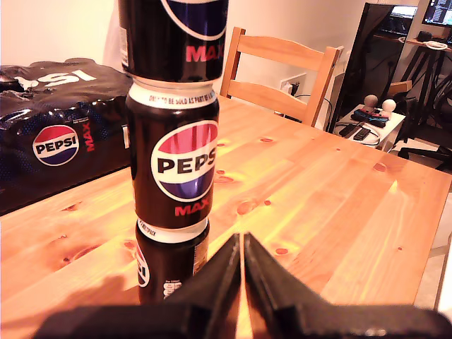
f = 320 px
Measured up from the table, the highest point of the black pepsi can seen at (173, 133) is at 23 centimetres.
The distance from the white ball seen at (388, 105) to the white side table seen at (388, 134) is 26 centimetres.
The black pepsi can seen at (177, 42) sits 18 centimetres from the camera.
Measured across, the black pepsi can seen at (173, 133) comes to 6 centimetres.
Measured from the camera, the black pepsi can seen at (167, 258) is 26 centimetres away.
